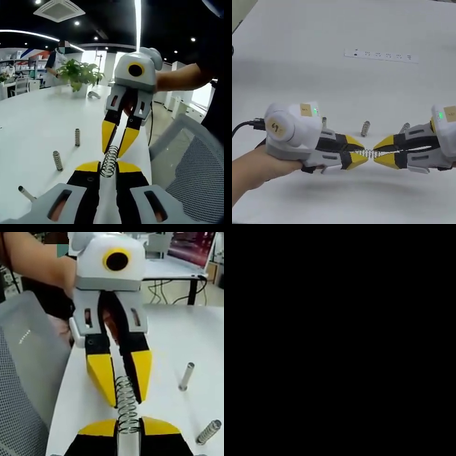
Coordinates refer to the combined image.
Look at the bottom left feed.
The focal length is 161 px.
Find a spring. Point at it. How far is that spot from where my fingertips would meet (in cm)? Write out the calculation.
Where the fingertips would meet: at (128, 422), depth ≈ 12.5 cm
Spring: at (128, 406), depth ≈ 13.1 cm
Forward = object depth − fingertip depth = 13.1 − 12.5 = 0.6 cm
Right of the fingertips ≈ 0.1 cm
Down from the fingertips ≈ -1.3 cm
Total distance = √(forward² + right² + down²) = √(0.6² + 0.1² + (-1.3)²) = 1.4 cm
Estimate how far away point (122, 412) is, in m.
0.13
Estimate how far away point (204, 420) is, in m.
0.22
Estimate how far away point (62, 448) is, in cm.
18.2
